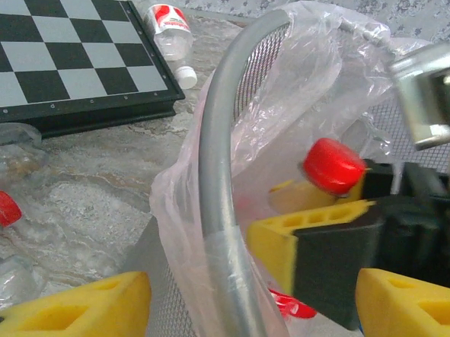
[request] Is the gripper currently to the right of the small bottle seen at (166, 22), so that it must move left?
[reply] Yes
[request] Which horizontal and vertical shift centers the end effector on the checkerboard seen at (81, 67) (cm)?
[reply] 19.8 to the left and 3.6 up
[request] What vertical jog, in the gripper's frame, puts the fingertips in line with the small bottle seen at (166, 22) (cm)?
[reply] 8.6 up
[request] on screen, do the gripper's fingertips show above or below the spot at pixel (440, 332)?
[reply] Above
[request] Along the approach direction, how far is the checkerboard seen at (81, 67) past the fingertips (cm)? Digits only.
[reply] 29.5
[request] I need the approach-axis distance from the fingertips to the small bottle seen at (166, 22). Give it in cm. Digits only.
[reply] 40.9
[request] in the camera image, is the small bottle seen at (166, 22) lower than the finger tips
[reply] No
